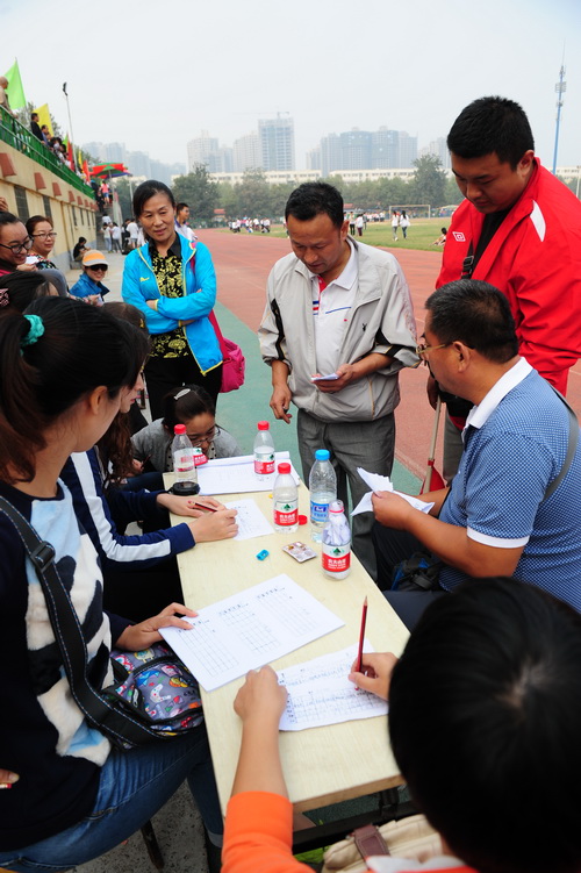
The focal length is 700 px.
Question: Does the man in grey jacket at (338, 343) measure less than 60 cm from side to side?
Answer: yes

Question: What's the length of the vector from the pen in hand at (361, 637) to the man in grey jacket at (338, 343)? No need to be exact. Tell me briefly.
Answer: The distance is about 105 cm.

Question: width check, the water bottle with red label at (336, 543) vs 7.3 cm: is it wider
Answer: no

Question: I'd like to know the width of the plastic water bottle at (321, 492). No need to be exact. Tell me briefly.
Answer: 7 cm wide.

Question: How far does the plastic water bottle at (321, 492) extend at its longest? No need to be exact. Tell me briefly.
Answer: Around 22 cm long.

